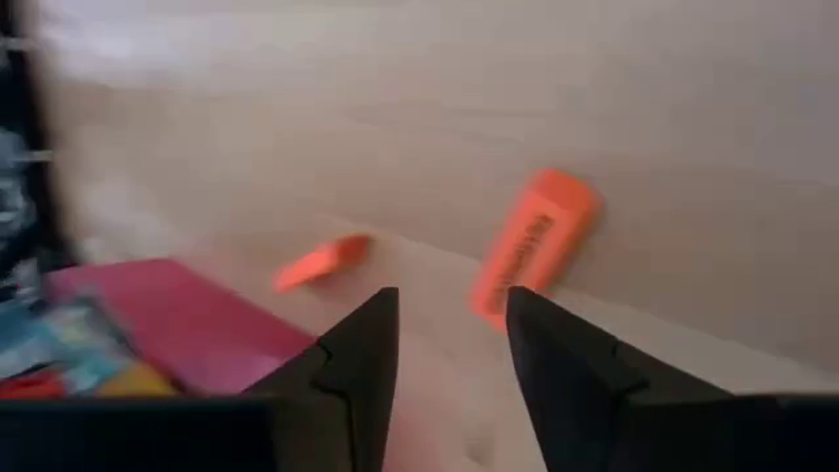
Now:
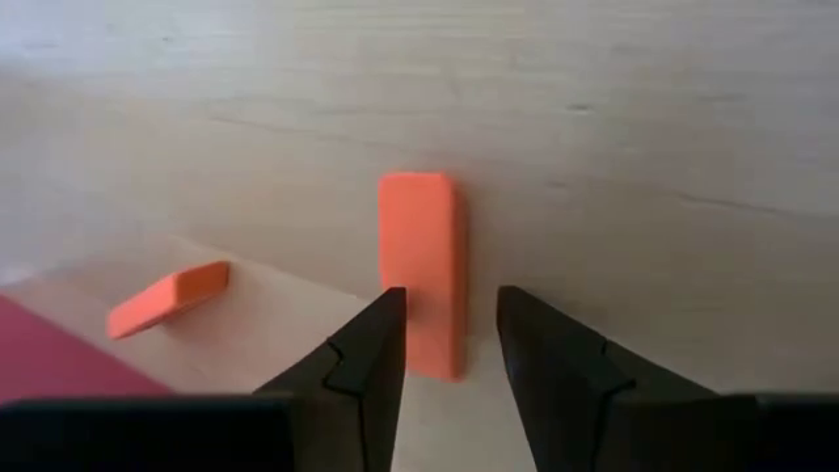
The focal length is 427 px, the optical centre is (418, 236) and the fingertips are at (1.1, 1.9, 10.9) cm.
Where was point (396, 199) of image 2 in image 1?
[536, 201]
